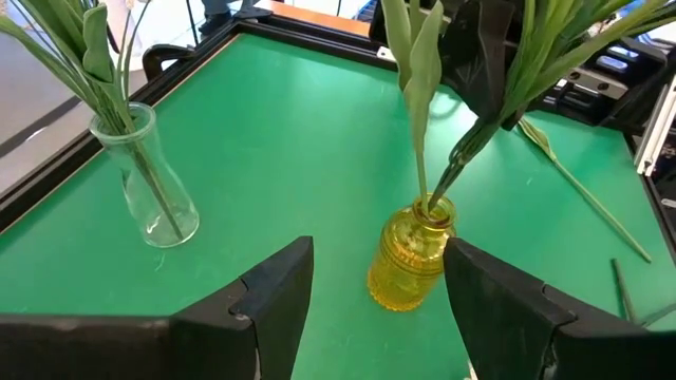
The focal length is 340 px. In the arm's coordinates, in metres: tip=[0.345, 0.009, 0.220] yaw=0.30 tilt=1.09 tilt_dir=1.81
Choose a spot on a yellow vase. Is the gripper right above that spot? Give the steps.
Yellow vase: pixel (407, 267)
Spot straight below the gripper: below the picture
Error right in the picture ~ 0.059 m
Error up in the picture ~ 0.078 m
Picture right, in the arm's axes = (cos(yaw), sin(yaw)) = (cos(0.30), sin(0.30)) = (0.955, 0.296)
Picture up, in the arm's axes = (-sin(yaw), cos(yaw)) = (-0.296, 0.955)
Move = error right * picture right + error up * picture up = 0.059 * (0.955, 0.296) + 0.078 * (-0.296, 0.955) = (0.033, 0.092) m
Goal = tip + move = (0.345, 0.009) + (0.033, 0.092) = (0.378, 0.101) m
Distance to move = sqrt(0.033**2 + 0.092**2) = 0.098 m
Lined up (within 0.02 m)? 0.098 >= 0.02, so no
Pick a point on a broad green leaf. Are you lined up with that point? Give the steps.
Broad green leaf: pixel (97, 62)
Spot straight below the gripper: below the picture
Error right in the picture ~ -0.149 m
Error up in the picture ~ 0.127 m
Picture right, in the arm's axes = (cos(yaw), sin(yaw)) = (cos(0.30), sin(0.30)) = (0.955, 0.296)
Picture up, in the arm's axes = (-sin(yaw), cos(yaw)) = (-0.296, 0.955)
Move = error right * picture right + error up * picture up = -0.149 * (0.955, 0.296) + 0.127 * (-0.296, 0.955) = (-0.180, 0.077) m
Goal = tip + move = (0.345, 0.009) + (-0.180, 0.077) = (0.165, 0.086) m
Distance to move = sqrt((-0.180)**2 + 0.077**2) = 0.196 m
Lined up (within 0.02 m)? 0.196 >= 0.02, so no
